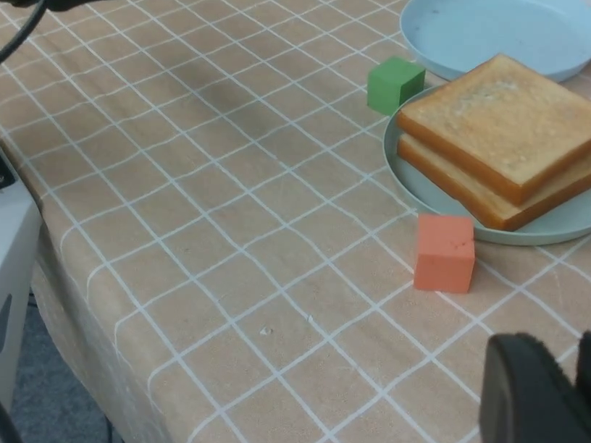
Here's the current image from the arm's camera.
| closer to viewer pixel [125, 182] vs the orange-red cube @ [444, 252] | the orange-red cube @ [444, 252] |
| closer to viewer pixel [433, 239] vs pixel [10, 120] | pixel [433, 239] |
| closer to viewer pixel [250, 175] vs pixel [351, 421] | pixel [351, 421] |
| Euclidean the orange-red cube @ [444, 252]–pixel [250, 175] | 178mm |
